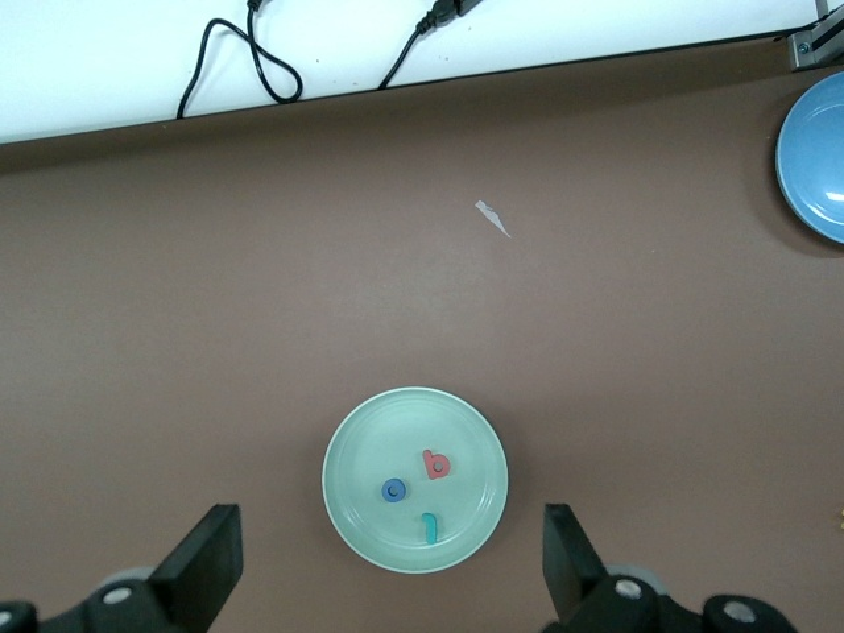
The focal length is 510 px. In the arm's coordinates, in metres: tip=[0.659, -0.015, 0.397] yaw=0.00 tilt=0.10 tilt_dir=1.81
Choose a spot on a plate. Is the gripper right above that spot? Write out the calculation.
Plate: pixel (414, 467)
Going straight down, the gripper lands at: (426, 380)
Offset right in the picture ≈ -0.015 m
Offset up in the picture ≈ -0.094 m
Picture right, in the arm's axes = (cos(yaw), sin(yaw)) = (cos(0.00), sin(0.00)) = (1.000, 0.000)
Picture up, in the arm's axes = (-sin(yaw), cos(yaw)) = (0.000, 1.000)
Move = offset right * picture right + offset up * picture up = -0.015 * (1.000, 0.000) + (-0.094) * (0.000, 1.000) = (-0.015, -0.094) m
New position = tip + move = (0.659, -0.015) + (-0.015, -0.094) = (0.644, -0.109) m
Distance to move = sqrt((-0.015)^2 + (-0.094)^2) = 0.095 m
Lined up (within 0.02 m)? 0.095 >= 0.02, so no
